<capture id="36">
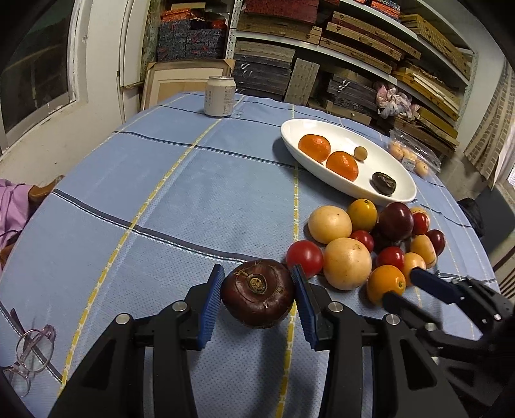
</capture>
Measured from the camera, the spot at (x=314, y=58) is 98.1 cm away.
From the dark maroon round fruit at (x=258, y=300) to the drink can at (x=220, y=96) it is 38.9 cm.
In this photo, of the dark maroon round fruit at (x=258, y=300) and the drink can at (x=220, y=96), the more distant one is the drink can.
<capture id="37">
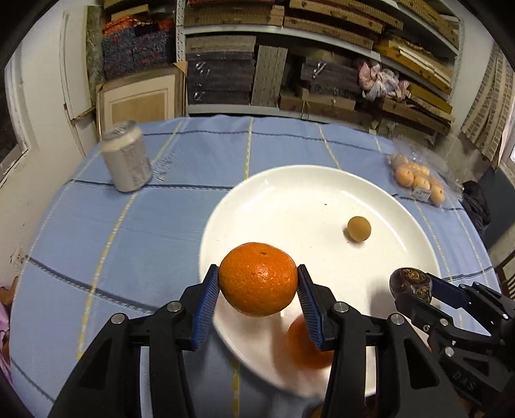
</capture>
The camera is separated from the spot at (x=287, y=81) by 111.1 cm.
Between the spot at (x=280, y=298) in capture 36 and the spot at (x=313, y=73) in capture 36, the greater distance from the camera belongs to the spot at (x=313, y=73) in capture 36.
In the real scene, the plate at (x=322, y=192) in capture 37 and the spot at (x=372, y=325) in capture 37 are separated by 19.9 cm, point to point.
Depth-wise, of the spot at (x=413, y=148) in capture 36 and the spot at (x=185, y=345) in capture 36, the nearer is the spot at (x=185, y=345) in capture 36.
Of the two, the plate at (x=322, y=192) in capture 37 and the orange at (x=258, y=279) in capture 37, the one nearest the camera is the orange.
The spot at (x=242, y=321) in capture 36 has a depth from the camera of 9.9 cm.
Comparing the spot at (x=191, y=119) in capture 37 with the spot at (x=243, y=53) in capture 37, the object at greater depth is the spot at (x=243, y=53) in capture 37.
